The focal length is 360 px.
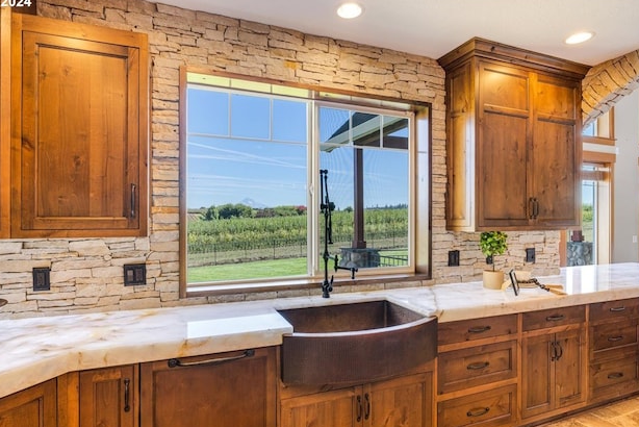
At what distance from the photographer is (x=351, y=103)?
269 cm

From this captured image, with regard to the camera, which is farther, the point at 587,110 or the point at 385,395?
the point at 587,110

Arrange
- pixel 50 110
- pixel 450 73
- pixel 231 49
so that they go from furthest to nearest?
pixel 450 73 > pixel 231 49 > pixel 50 110

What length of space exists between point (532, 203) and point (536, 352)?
107cm

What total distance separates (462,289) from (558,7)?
1.86 meters

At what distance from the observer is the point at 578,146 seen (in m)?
2.90

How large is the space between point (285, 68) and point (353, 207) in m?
1.11

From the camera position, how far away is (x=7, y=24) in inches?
58.6

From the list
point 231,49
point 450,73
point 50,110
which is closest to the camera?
point 50,110

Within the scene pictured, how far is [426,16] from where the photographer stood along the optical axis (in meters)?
2.19

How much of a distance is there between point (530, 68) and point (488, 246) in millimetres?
1388

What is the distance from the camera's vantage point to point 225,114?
7.86ft

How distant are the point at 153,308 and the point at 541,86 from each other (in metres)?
3.16

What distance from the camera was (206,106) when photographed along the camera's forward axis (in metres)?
2.35

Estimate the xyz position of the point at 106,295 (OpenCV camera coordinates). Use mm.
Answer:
(-1184, 454, 1976)

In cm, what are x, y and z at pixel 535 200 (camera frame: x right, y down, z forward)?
(164, -10, 273)

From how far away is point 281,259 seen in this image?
257 centimetres

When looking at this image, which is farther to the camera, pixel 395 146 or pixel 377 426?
pixel 395 146

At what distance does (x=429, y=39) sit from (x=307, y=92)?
923 mm

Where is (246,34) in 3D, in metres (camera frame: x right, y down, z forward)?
(-0.47, -1.13, 2.26)

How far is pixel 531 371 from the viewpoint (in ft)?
7.50

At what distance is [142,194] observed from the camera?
67.9 inches

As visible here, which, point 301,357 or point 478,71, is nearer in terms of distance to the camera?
point 301,357
